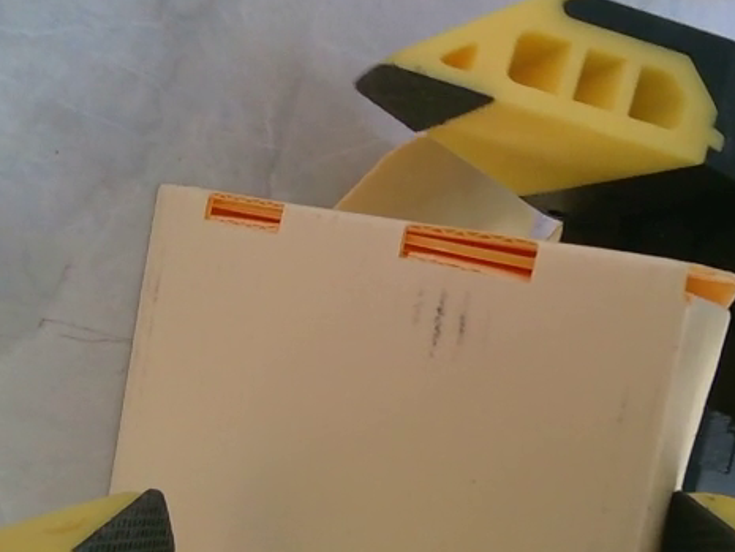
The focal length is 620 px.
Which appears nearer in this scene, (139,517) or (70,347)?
(139,517)

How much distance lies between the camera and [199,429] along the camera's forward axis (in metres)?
0.12

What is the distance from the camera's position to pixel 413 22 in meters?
0.17

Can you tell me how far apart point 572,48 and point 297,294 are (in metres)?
0.07

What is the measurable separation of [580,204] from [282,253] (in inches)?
3.04

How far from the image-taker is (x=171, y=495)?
11.7 cm

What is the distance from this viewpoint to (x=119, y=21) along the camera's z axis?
115mm

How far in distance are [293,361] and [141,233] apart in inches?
1.75

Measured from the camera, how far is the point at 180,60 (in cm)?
12.6

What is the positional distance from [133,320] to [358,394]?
2.19 inches

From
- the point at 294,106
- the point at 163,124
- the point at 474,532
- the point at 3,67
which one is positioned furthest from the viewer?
the point at 294,106

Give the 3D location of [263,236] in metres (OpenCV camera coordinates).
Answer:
(-0.018, -0.007, 0.113)

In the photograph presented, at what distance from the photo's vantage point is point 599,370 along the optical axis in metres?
0.07

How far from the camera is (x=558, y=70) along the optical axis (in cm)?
11.2

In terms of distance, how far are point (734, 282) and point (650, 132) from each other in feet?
0.13

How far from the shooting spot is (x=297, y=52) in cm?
14.7

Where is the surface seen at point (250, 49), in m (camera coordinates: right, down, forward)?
(-0.025, -0.049, 0.137)

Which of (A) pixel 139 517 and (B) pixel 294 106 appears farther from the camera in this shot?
(B) pixel 294 106

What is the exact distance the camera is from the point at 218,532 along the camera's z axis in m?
0.11

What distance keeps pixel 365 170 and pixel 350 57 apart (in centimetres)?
2.9

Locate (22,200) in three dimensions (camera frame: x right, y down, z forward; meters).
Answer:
(-0.058, -0.013, 0.109)

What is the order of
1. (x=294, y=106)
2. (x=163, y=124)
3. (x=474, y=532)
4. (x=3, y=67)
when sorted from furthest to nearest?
1. (x=294, y=106)
2. (x=163, y=124)
3. (x=3, y=67)
4. (x=474, y=532)

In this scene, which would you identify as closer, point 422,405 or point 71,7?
point 422,405
